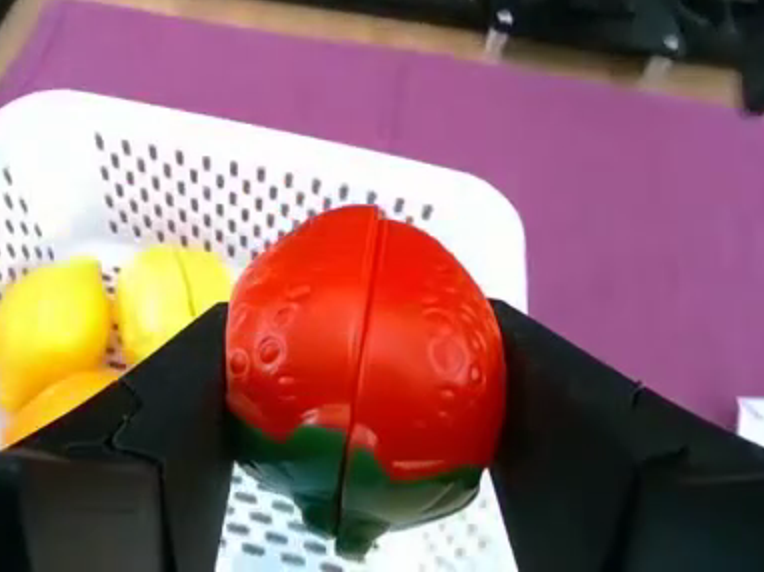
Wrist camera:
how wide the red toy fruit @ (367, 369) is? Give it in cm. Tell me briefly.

The width across the red toy fruit @ (367, 369) works out to 3.7 centimeters.

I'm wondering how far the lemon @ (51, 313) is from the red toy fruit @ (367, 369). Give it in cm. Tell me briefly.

The red toy fruit @ (367, 369) and the lemon @ (51, 313) are 18.0 centimeters apart.

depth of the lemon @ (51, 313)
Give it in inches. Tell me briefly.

The lemon @ (51, 313) appears at a camera distance of 9.0 inches.

